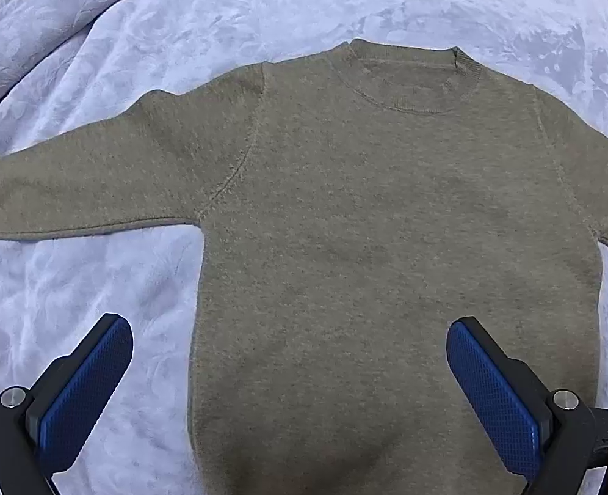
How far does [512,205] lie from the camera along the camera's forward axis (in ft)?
1.100

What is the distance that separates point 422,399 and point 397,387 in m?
0.025

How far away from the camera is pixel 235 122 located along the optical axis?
0.361 meters

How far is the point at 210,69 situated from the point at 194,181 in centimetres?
14.1

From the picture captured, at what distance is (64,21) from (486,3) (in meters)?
0.593

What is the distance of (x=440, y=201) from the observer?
34.0 cm

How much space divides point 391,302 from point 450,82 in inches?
9.87

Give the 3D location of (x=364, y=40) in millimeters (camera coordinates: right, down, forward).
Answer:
(71, -233, 379)

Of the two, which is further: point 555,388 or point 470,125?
point 470,125

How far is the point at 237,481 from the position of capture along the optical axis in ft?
0.883

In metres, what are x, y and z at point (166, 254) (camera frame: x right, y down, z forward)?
(-0.126, 0.008, 0.333)

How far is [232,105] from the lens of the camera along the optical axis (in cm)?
36.7

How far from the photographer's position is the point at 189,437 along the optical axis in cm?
28.6

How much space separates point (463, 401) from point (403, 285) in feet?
0.389

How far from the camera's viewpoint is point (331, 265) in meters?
0.326

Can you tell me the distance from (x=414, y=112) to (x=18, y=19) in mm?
546

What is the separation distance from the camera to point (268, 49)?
386mm

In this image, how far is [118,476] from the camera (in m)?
0.272

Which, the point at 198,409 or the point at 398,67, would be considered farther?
the point at 398,67

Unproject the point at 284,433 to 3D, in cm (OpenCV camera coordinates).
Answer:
(-1.5, 15.4, 28.4)
